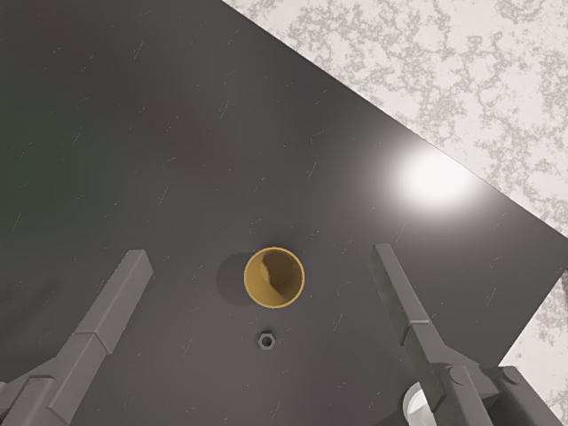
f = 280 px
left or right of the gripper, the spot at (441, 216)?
right
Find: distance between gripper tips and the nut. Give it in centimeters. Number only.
38.3
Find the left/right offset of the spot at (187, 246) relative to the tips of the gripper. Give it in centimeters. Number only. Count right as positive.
-14.6
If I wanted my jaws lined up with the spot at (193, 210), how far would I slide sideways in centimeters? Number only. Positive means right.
-13.7
